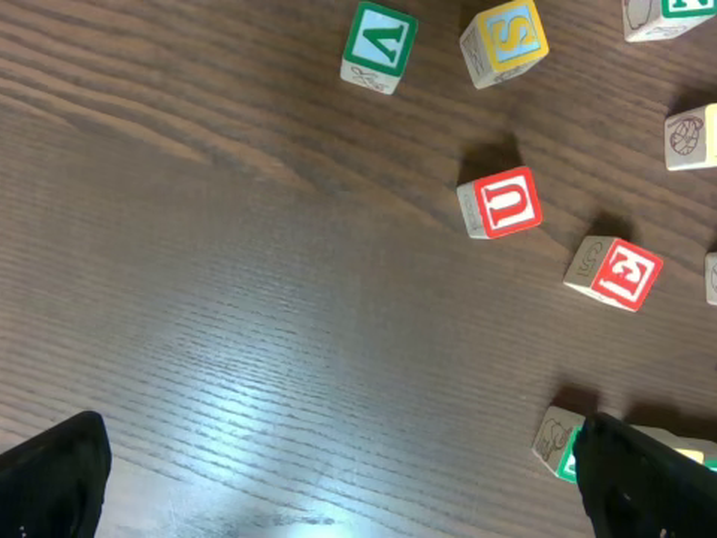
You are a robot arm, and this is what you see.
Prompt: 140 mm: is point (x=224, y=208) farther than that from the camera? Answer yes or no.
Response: yes

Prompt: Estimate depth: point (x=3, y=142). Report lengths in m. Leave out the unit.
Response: 0.252

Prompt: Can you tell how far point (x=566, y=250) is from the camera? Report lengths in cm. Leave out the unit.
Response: 28.0

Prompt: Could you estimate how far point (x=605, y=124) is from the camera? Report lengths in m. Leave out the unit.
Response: 0.276

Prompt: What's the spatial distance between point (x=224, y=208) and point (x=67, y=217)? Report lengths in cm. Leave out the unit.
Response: 8.6

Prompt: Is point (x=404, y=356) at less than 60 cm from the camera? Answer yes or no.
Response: yes

